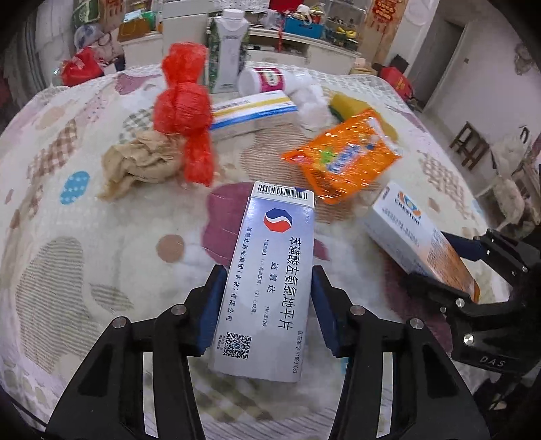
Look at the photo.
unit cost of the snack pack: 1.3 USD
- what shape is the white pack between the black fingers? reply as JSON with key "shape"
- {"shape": "rectangular"}
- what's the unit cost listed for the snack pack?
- The listed unit cost is 1.3 USD.
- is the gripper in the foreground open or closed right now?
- It's partly open, with its black fingers around a white pack.
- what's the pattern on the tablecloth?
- coloured circles, some checked
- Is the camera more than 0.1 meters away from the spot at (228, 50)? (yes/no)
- Yes
